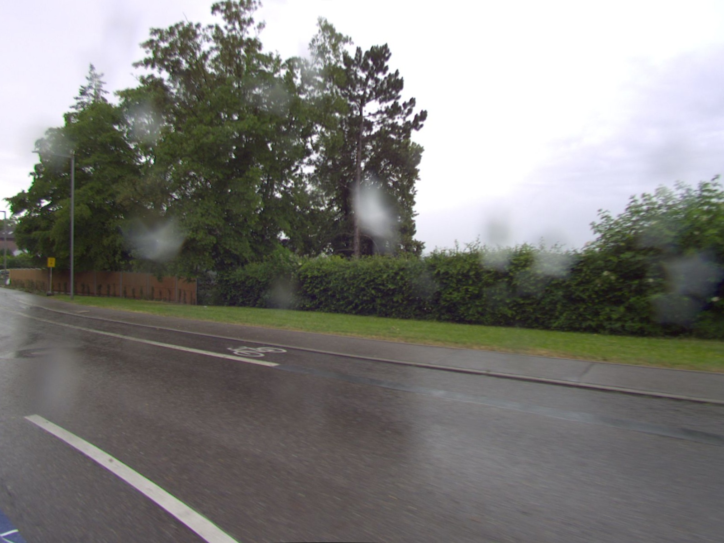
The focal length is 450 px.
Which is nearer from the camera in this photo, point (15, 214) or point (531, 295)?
point (531, 295)

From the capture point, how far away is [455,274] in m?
14.8

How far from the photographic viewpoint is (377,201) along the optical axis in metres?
36.5

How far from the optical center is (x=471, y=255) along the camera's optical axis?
1503 centimetres

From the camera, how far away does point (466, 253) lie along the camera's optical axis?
49.6 feet

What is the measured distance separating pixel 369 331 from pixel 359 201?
23556mm

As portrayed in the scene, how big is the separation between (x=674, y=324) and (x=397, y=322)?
794 cm

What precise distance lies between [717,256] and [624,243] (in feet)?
6.44

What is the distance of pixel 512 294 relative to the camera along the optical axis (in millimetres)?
13817

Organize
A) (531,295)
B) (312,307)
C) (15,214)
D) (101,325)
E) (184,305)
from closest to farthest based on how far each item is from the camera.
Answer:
(531,295), (101,325), (312,307), (184,305), (15,214)

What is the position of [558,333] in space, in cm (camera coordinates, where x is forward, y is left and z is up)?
(1314, -549, -170)

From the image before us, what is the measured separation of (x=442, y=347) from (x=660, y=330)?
20.3 ft

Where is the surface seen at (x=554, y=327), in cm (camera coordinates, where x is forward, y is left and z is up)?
(1317, -541, -153)

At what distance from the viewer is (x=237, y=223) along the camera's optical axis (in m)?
21.0

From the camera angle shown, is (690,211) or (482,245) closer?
(690,211)

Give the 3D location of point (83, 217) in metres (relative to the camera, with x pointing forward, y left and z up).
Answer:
(28.67, 18.48, 3.46)

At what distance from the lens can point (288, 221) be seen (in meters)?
28.0

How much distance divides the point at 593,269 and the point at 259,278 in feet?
42.8

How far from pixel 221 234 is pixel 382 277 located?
29.5 feet

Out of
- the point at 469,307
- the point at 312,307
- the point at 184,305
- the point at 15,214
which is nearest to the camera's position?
the point at 469,307

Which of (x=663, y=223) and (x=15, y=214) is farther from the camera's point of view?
(x=15, y=214)

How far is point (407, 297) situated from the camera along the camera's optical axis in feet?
52.5

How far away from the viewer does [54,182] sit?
32.0 m
